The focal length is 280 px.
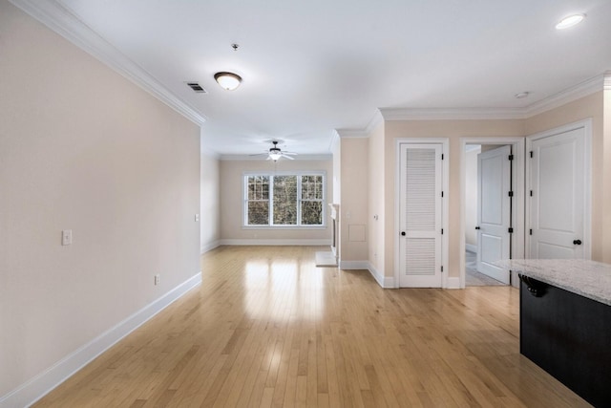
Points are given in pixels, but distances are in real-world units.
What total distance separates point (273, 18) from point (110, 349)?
3.32 m

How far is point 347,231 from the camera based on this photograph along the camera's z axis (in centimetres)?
567

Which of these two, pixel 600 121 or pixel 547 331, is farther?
pixel 600 121

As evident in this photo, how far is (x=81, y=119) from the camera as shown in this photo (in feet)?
7.76

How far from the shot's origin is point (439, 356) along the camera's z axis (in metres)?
2.51

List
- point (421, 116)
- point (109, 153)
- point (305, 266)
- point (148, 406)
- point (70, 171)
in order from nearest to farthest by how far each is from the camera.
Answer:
point (148, 406), point (70, 171), point (109, 153), point (421, 116), point (305, 266)

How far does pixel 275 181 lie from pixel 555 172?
6787 millimetres

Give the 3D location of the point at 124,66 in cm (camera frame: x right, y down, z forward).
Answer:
(-186, -141, 283)

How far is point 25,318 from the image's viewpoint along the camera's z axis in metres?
1.89

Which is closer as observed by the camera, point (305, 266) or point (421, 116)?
point (421, 116)

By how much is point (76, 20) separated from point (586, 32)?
4.25 meters

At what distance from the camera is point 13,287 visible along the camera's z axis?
5.98 ft

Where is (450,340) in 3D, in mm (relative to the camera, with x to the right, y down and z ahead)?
(1469, 1386, 2801)

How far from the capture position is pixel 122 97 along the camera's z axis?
289 cm

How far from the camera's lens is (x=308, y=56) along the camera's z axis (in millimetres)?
2746

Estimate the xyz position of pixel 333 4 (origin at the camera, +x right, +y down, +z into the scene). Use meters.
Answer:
(0.21, -1.46, 2.01)

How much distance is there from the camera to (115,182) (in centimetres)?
279

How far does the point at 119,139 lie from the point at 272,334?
2.59 metres

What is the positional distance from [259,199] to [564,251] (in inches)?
287

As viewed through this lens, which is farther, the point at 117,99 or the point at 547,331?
the point at 117,99

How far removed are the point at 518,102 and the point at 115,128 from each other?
522cm

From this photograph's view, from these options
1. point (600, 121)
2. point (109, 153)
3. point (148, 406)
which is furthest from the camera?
point (600, 121)

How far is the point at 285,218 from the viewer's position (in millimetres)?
8914
